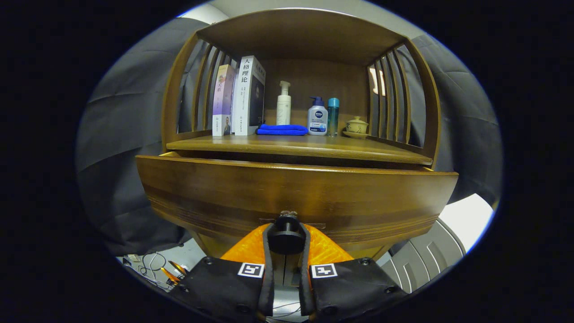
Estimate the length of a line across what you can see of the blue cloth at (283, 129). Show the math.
Actual span ~ 13.4 cm
Edge pixels: (257, 129), (307, 130)
Span in the image = sqrt((307 - 257)**2 + (130 - 129)**2) = 50 px
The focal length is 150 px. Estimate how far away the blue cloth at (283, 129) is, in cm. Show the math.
Distance from the camera = focal length * actual span / span in the image = 150 * 13.4 / 50 = 40.2 cm
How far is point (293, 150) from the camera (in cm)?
20.5
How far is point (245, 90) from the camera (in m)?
0.31
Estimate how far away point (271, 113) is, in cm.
50.8
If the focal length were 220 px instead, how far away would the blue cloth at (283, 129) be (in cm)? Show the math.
Distance from the camera = focal length * actual span / span in the image = 220 * 13.4 / 50 = 59.0 cm
